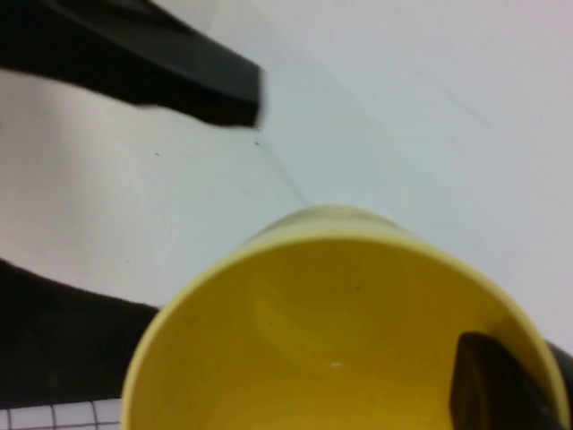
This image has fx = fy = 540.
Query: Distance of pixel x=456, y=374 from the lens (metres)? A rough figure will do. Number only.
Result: 0.11
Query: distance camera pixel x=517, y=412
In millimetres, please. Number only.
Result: 82
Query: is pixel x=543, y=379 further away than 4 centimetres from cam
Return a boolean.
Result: true
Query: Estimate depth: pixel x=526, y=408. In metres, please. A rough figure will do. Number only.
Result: 0.08
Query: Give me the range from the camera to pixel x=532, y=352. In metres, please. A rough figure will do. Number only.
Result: 0.10
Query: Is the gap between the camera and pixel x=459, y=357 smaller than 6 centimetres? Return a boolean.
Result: false
